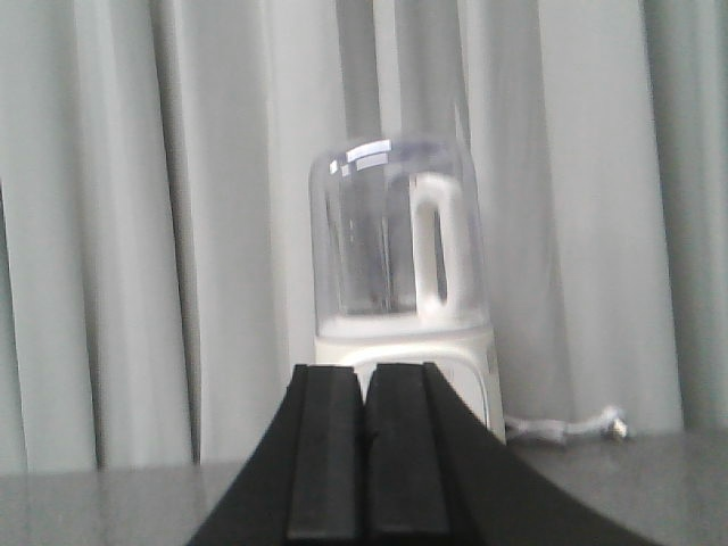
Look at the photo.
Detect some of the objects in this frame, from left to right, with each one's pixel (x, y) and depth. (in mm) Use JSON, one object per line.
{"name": "gray curtain", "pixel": [156, 273], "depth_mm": 752}
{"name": "white blender", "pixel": [397, 241], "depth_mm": 627}

